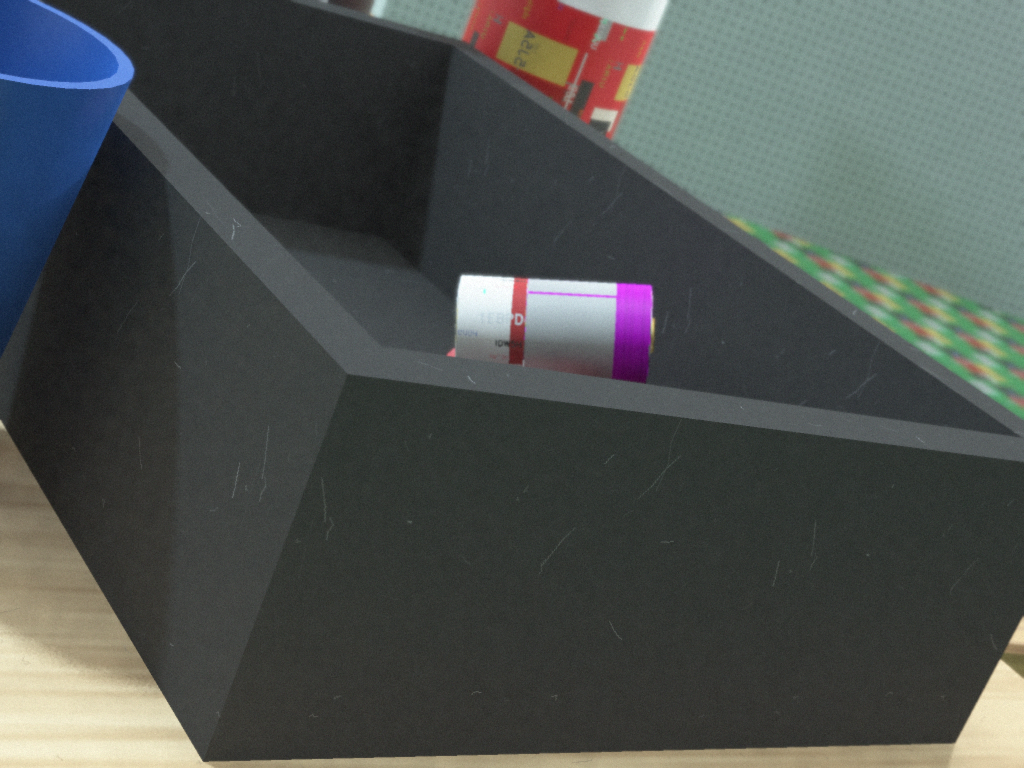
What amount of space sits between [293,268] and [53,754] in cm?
9.3

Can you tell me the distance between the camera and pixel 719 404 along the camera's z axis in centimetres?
33.7

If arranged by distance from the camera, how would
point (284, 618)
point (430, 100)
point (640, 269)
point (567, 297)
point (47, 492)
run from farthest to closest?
point (430, 100), point (640, 269), point (567, 297), point (47, 492), point (284, 618)

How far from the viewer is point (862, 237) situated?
13.760ft

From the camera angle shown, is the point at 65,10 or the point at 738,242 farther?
the point at 65,10

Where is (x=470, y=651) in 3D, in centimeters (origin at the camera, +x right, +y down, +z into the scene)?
(-0.8, 4.9, 32.3)

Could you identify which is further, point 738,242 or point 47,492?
point 738,242

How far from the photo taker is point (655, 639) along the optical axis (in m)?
0.35

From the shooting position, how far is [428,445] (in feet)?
0.96

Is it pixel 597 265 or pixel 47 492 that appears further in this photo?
pixel 597 265

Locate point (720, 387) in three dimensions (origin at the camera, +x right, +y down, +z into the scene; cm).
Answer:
(5.6, 0.1, 48.0)

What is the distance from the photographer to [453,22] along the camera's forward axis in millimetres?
3924

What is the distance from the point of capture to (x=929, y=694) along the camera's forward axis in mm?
407

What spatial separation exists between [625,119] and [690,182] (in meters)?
0.22

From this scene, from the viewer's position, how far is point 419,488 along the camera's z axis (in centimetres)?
29.8

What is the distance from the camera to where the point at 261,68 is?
56.9 cm

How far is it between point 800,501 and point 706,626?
0.03m

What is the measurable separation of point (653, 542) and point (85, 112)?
5.17 inches

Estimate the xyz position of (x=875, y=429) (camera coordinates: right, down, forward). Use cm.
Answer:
(7.4, 0.9, 36.2)

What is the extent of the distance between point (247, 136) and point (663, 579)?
290 mm

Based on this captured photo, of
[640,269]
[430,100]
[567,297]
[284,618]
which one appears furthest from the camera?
[430,100]

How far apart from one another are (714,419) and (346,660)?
0.08 meters

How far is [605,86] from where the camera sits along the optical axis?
618 mm
